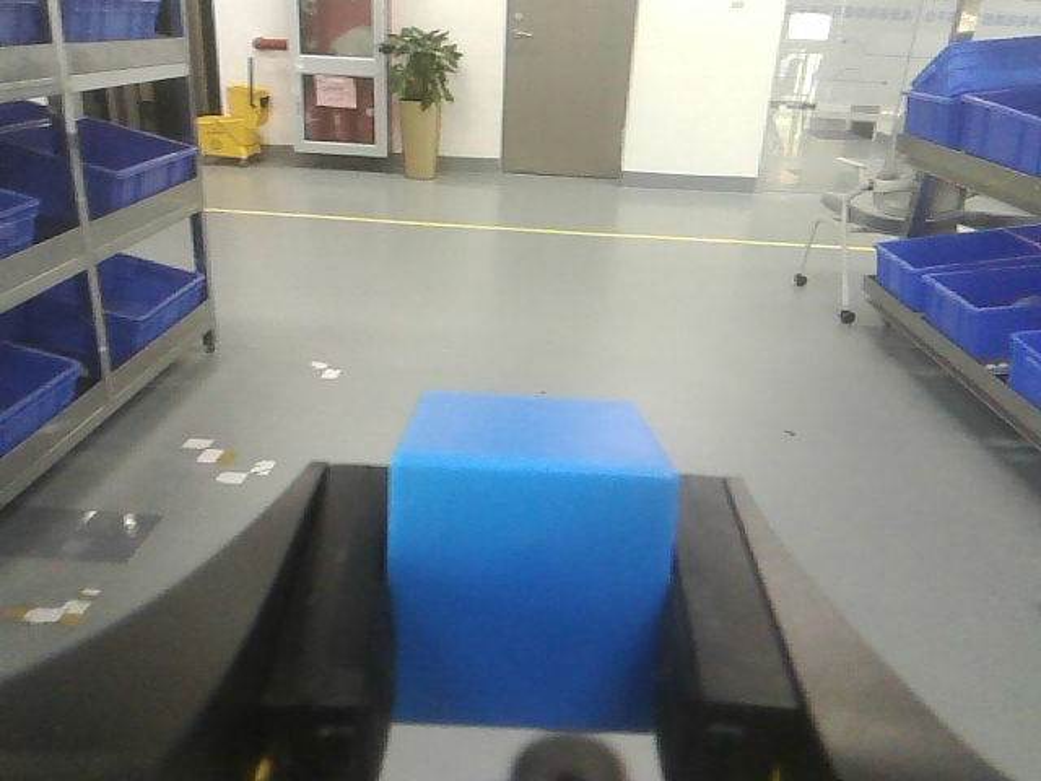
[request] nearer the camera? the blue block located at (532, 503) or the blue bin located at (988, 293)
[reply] The blue block
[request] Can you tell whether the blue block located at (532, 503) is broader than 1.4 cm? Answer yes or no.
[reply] Yes
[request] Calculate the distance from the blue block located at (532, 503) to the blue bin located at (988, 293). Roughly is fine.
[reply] 274 cm
